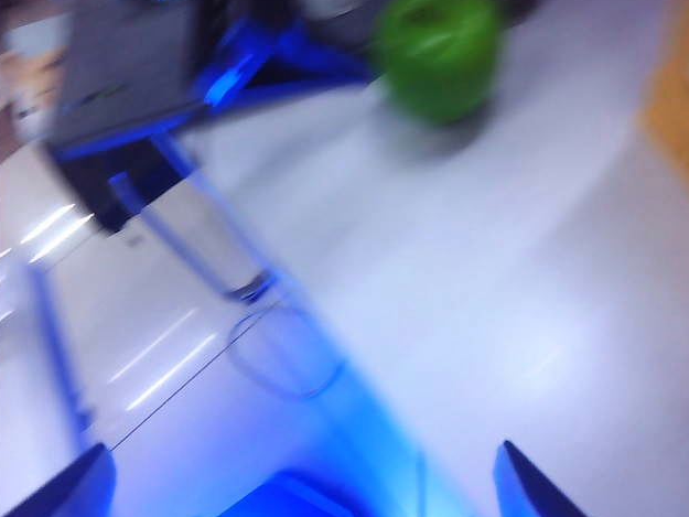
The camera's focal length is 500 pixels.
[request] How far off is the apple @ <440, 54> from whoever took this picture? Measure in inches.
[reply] About 11.2 in
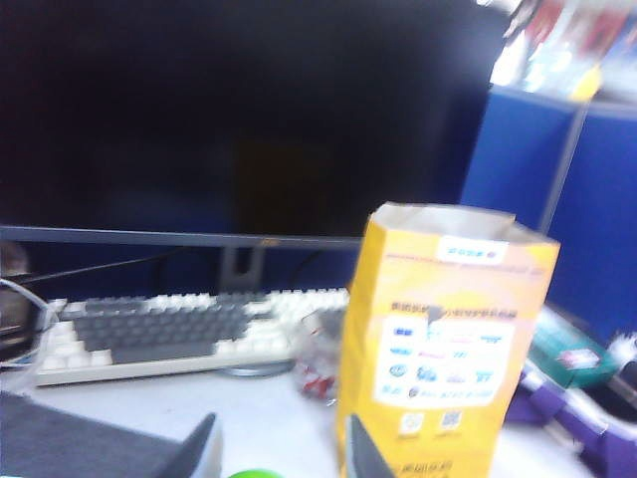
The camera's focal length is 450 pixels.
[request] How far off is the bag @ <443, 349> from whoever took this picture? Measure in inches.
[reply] About 15.8 in
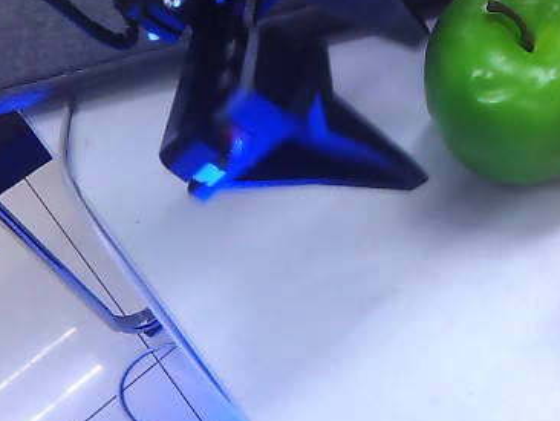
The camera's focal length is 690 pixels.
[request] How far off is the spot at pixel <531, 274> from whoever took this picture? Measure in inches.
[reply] About 11.0 in
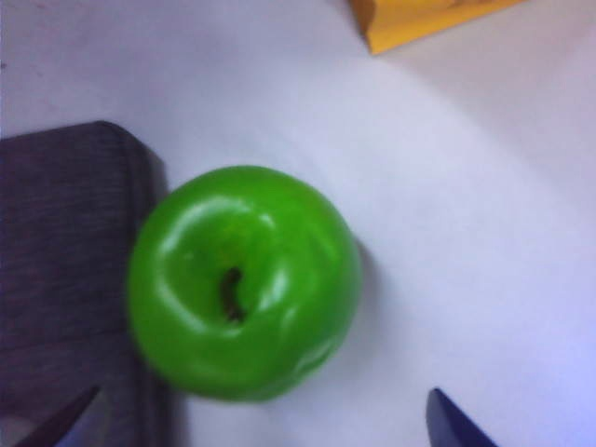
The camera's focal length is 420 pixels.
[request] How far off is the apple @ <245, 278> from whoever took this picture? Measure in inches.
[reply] About 4.9 in
